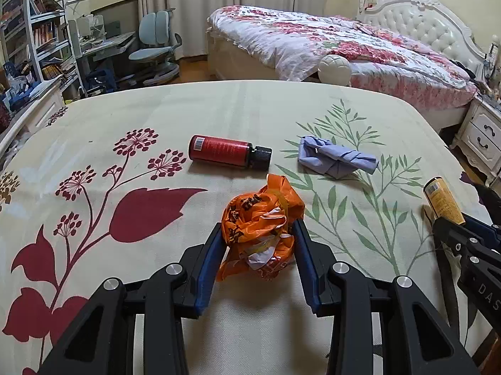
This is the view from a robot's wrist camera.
| width (the crumpled pale blue cloth at x=333, y=158) | 2.9 centimeters |
| closer: the bottle at x=442, y=200 or the table at x=256, y=105 | The bottle |
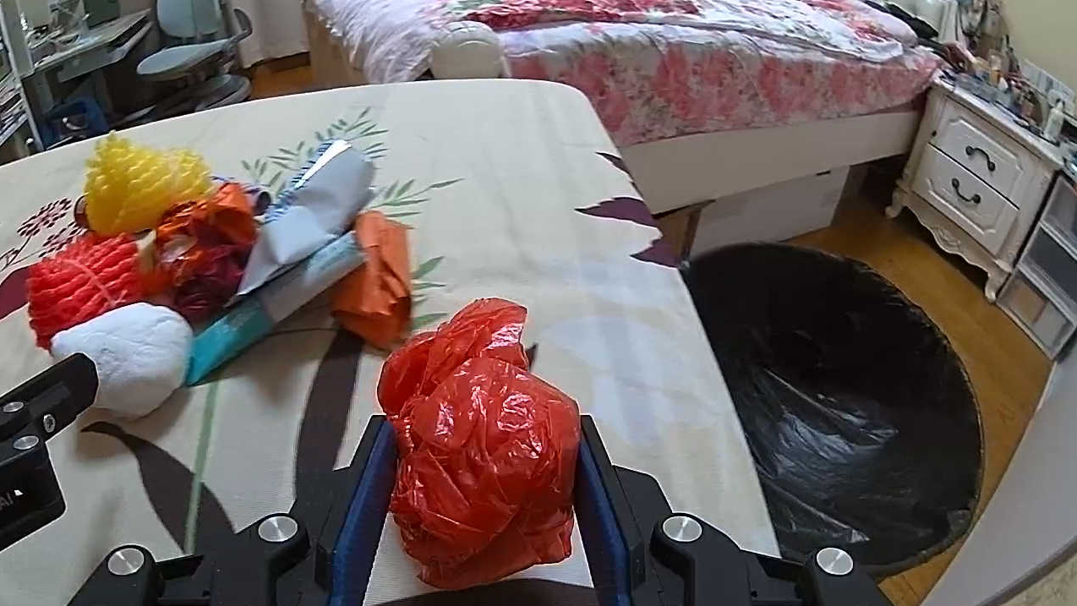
| width (the crumpled red bag at x=481, y=434) | 3.9 centimeters |
| closer: the tabletop at x=481, y=163 or the crumpled red bag at x=481, y=434 | The crumpled red bag |
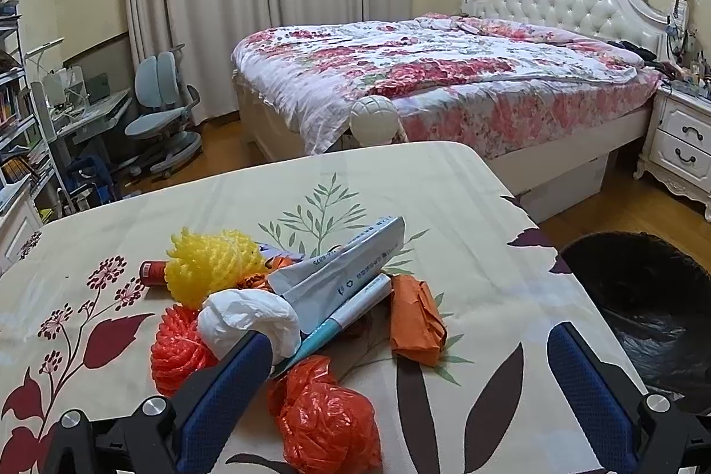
| closer: the grey-white package at x=341, y=262 or the floral tablecloth at x=461, y=193 | The grey-white package |
